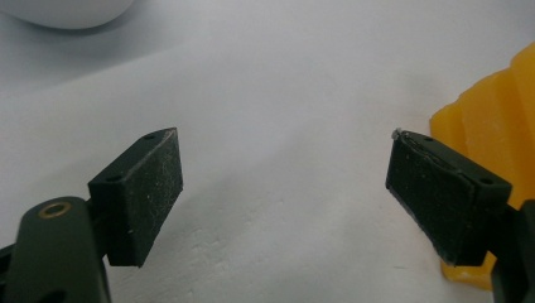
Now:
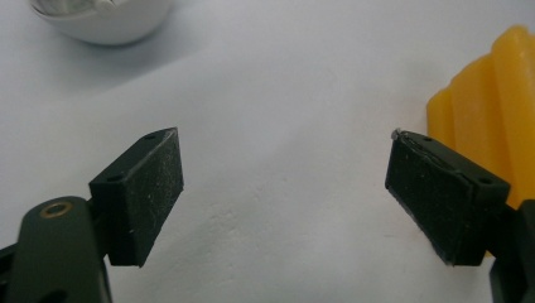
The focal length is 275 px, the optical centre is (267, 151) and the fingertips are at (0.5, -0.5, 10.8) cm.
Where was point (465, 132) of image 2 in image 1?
[482, 152]
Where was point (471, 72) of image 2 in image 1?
[485, 88]
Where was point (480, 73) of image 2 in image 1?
[496, 90]
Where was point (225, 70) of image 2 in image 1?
[211, 68]
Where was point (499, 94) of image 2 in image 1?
[523, 113]
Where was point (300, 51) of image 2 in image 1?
[297, 53]
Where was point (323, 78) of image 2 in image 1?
[322, 85]
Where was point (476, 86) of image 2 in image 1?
[492, 103]
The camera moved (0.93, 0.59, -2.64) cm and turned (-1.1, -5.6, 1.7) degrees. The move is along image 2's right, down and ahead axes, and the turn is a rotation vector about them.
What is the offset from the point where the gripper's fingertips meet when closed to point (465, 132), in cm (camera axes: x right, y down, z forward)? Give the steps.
Same point in image 1: (482, 152)
Lens distortion: small
With the camera's turn undone = (482, 152) rotated by (1.1, 5.6, -1.7) degrees = (529, 139)
Shift in x = 529 - 465 = 64 px
Pixels from centre = 529 - 267 = 262 px
Depth = (focal length · move right - pixels from centre · move ahead) / shift = (275 · 0.93 - 262 · (-2.64)) / 64 = (255.75 - (-691.68)) / 64 = 947.43 / 64 = 14.8 cm
Right of the camera ≈ 10.8 cm
Down from the camera ≈ -1.1 cm
From the fingertips = (right, down, depth) - fingertips = (10.8, -1.1, 14.8) - (0.5, -0.5, 10.8) = (10.3, -0.6, 4.0) cm
Would closing now pinch that exact spot? no
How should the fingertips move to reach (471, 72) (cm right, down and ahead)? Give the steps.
Same point in image 1: (485, 88)
Lens distortion: small
With the camera's turn undone = (485, 88) rotated by (1.1, 5.6, -1.7) degrees = (532, 69)
Shift in x = 532 - 471 = 61 px
Pixels from centre = 532 - 267 = 265 px
Depth = (focal length · move right - pixels from centre · move ahead) / shift = (275 · 0.93 - 265 · (-2.64)) / 61 = (255.75 - (-699.6)) / 61 = 955.35 / 61 = 15.7 cm
Right of the camera ≈ 11.8 cm
Down from the camera ≈ -4.6 cm
From the fingertips = (right, down, depth) - fingertips = (11.8, -4.6, 15.7) - (0.5, -0.5, 10.8) = (11.3, -4.1, 4.9) cm
Would closing now pinch that exact spot? no
